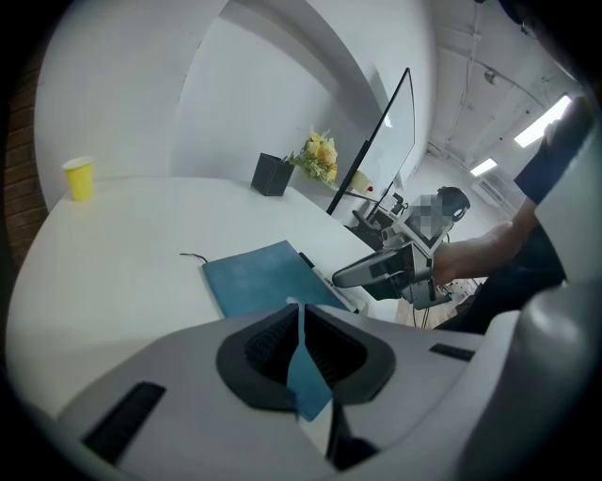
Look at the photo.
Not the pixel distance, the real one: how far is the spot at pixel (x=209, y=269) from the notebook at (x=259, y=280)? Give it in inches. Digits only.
2.8
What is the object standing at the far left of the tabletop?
It is a yellow cup.
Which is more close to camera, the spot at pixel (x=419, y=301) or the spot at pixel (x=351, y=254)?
spot at pixel (x=419, y=301)
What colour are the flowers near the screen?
Mostly yellow
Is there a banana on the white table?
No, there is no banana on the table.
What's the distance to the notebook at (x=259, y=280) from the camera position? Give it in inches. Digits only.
7.5
